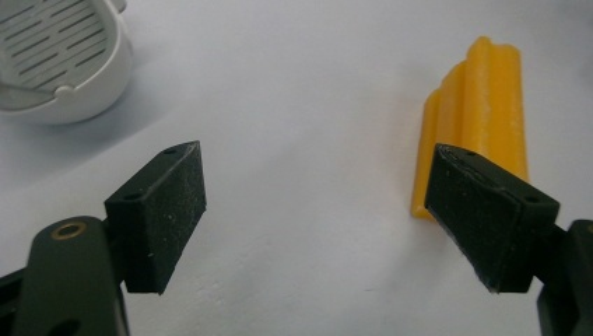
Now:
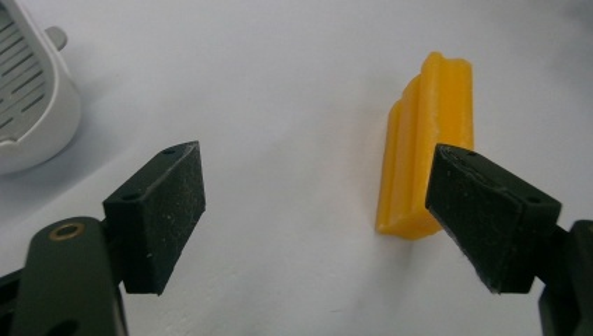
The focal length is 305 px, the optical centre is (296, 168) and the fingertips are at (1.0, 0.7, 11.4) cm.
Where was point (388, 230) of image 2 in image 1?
[425, 213]
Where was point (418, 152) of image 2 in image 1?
[466, 131]
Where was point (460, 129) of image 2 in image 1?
[511, 109]
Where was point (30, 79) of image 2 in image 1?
[87, 36]
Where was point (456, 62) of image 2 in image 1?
[504, 48]
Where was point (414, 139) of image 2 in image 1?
[460, 120]
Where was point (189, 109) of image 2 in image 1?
[229, 84]
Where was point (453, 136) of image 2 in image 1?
[504, 116]
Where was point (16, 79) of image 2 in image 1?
[73, 35]
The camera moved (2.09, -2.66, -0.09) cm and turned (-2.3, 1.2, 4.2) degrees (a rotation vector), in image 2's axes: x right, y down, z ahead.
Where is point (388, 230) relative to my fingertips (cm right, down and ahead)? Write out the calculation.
Same point in image 1: (425, 213)
Lens distortion: small
Without the rotation = (425, 213) rotated by (2.3, -1.2, -4.2) degrees = (419, 191)
Parallax in y = 191 - 230 = -39 px
Pixels from centre = 191 - 168 = 23 px
Depth = (focal length · move down - pixels from centre · move ahead) / parallax = (305 · (-2.66) - 23 · (-0.09)) / (-39) = (-811.3 - (-2.07)) / (-39) = -809.23 / (-39) = 20.7 cm
Right of the camera = (x - centre x) · depth / focal length = (388 - 296) · 20.7 / 305 = 6.2 cm
Down from the camera = (y - centre y) · depth / focal length = (230 - 168) · 20.7 / 305 = 4.2 cm
Offset = (right, down, depth) - fingertips = (6.2, 4.2, 20.7) - (1.0, 0.7, 11.4) = (5.2, 3.5, 9.3) cm
Would closing now pinch that exact spot? no
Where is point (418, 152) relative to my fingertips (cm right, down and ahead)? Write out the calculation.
Same point in image 1: (466, 131)
Lens distortion: small
Without the rotation = (466, 131) rotated by (2.3, -1.2, -4.2) degrees = (455, 107)
Parallax in y = 107 - 152 = -45 px
Pixels from centre = 107 - 168 = -61 px
Depth = (focal length · move down - pixels from centre · move ahead) / parallax = (305 · (-2.66) - (-61) · (-0.09)) / (-45) = (-811.3 - 5.49) / (-45) = -816.79 / (-45) = 18.2 cm
Right of the camera = (x - centre x) · depth / focal length = (418 - 296) · 18.2 / 305 = 7.3 cm
Down from the camera = (y - centre y) · depth / focal length = (152 - 168) · 18.2 / 305 = -1.0 cm
Offset = (right, down, depth) - fingertips = (7.3, -1.0, 18.2) - (1.0, 0.7, 11.4) = (6.3, -1.7, 6.8) cm
Would closing now pinch that exact spot? no
